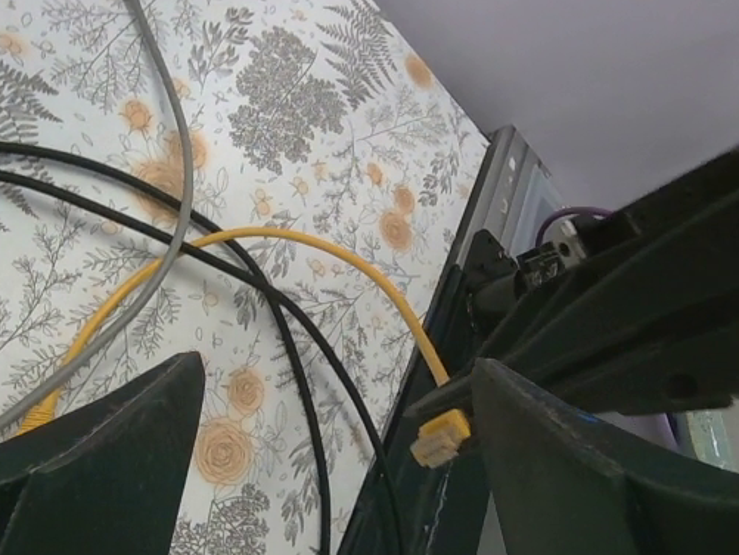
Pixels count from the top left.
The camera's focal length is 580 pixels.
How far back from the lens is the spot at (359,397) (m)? 0.421 metres.
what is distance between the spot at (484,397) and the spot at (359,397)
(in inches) 11.5 inches.
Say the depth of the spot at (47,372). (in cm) 29.5 centimetres.
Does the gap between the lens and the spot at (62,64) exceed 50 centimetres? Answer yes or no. No.
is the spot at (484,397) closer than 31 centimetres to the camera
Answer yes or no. Yes.
